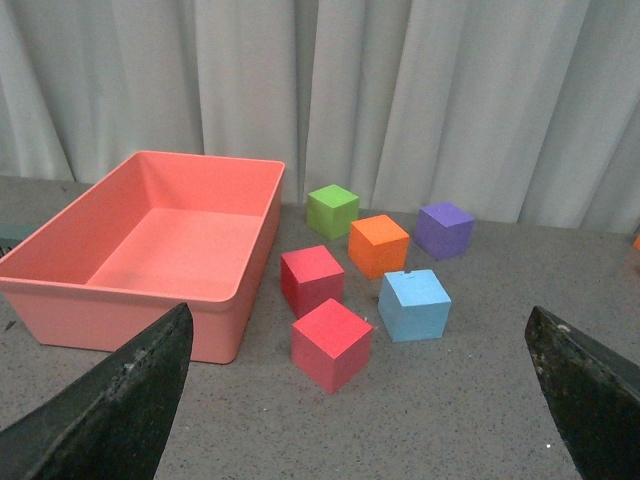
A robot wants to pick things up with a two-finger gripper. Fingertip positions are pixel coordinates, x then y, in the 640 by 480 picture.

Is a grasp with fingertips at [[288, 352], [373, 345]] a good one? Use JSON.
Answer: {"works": true}

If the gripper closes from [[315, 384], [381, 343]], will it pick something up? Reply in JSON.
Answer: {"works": true}

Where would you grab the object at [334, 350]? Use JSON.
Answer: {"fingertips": [[289, 339], [373, 355]]}

